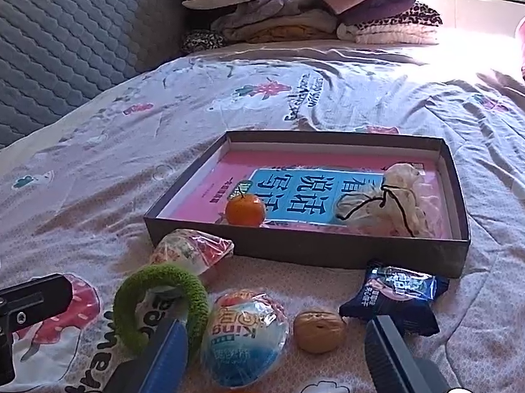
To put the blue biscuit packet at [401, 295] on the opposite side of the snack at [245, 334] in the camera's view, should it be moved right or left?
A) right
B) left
B
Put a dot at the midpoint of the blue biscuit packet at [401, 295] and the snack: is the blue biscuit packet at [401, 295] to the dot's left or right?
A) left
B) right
B
